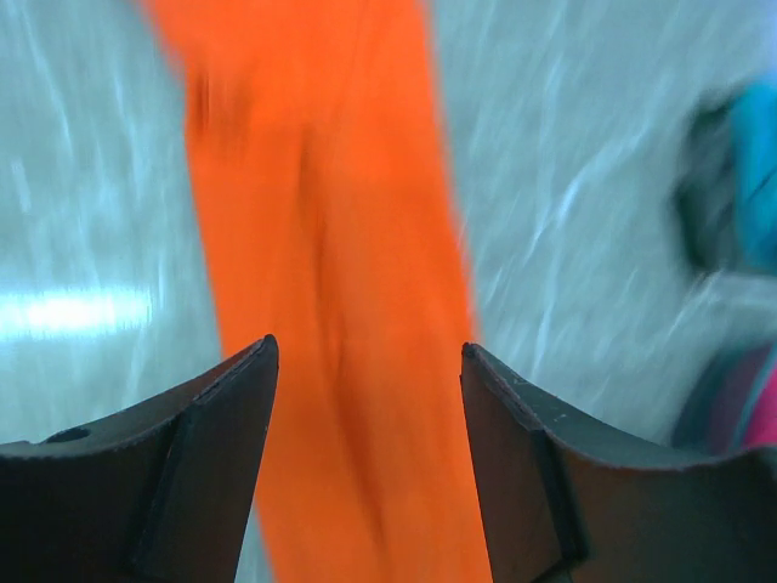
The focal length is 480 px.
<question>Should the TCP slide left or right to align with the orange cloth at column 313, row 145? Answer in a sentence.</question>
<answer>It's left for the orange cloth.</answer>
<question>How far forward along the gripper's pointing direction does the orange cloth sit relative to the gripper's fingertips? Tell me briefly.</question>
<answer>About 0.214 metres along the axis.</answer>
